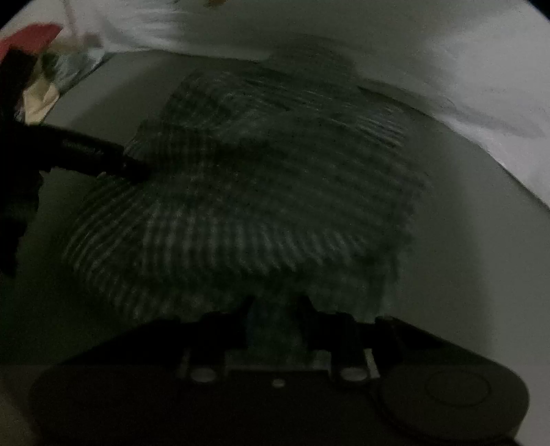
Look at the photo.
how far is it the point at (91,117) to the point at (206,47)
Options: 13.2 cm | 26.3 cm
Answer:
26.3 cm
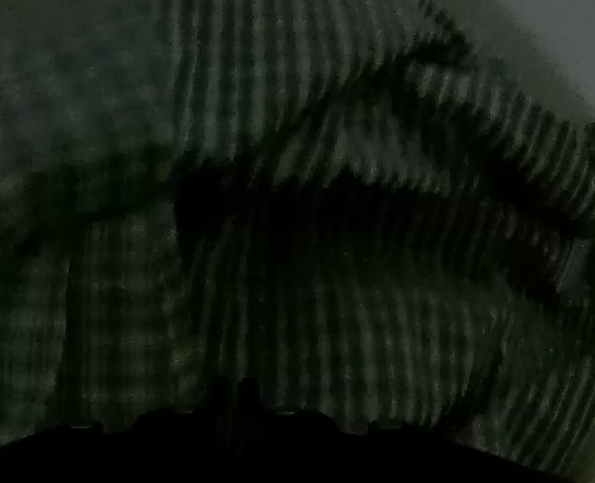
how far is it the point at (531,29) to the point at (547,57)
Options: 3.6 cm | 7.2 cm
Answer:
3.6 cm
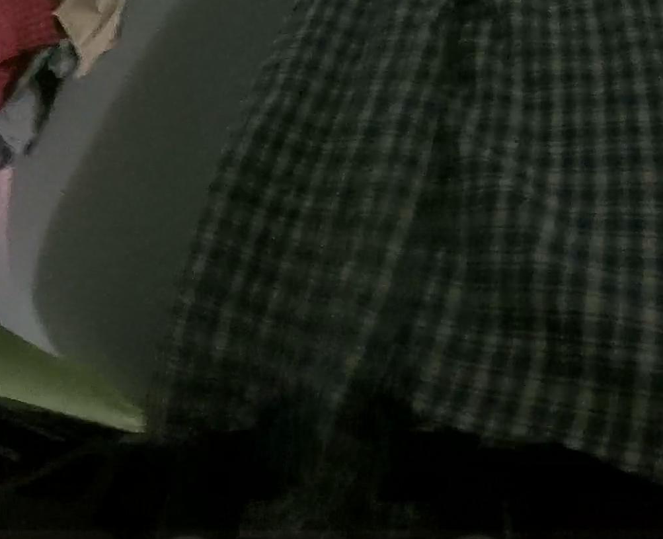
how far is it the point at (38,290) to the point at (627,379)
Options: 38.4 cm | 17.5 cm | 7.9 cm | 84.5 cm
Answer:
38.4 cm
